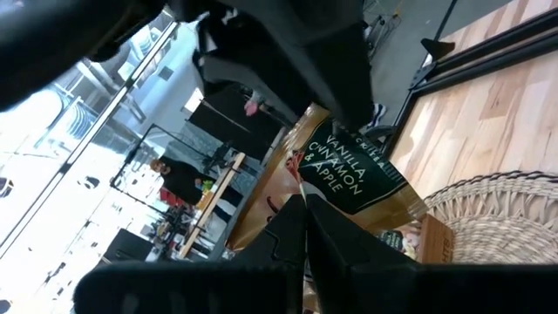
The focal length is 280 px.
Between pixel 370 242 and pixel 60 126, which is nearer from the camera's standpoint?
pixel 370 242

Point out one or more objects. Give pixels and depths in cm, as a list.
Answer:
- tan tea packet (349,175): 10.8 cm

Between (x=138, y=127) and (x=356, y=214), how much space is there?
430.0cm

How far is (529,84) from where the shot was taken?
1.364ft

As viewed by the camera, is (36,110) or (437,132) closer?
(437,132)

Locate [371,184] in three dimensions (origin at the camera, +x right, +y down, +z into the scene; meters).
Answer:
(0.034, 0.009, 0.106)

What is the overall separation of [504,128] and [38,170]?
458.3cm

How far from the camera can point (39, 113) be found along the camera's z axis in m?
3.53

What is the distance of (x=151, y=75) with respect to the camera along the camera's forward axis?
403.6 cm

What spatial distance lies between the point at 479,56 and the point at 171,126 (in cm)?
393.9

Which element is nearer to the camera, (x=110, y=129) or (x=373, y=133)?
(x=373, y=133)

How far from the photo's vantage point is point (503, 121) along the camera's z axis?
1.371 feet

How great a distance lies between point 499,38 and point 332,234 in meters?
0.62

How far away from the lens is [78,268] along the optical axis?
350.8 centimetres

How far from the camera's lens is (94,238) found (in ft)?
11.77

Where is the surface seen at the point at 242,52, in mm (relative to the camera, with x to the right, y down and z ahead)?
(-18, -51, 135)

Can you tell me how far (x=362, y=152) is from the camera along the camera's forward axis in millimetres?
110

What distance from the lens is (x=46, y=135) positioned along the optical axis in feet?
11.71
